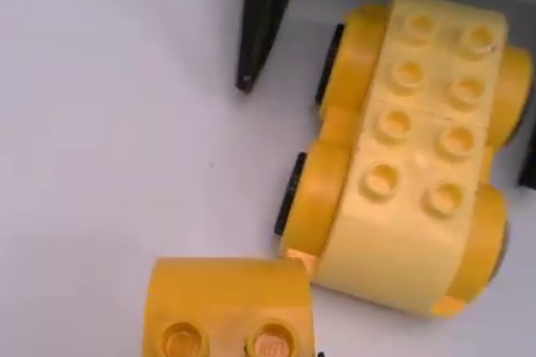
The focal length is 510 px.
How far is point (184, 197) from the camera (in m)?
0.175
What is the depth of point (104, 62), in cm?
19.3
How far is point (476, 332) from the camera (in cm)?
15.8
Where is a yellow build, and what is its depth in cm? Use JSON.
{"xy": [399, 222], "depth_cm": 13.0}
